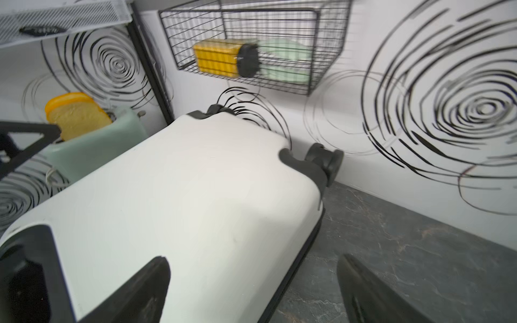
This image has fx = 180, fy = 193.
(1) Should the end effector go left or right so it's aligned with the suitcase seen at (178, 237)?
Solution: Left
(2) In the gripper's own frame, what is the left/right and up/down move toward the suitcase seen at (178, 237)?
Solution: 80 mm left, 65 mm down
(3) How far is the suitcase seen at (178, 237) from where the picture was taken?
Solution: 191 mm
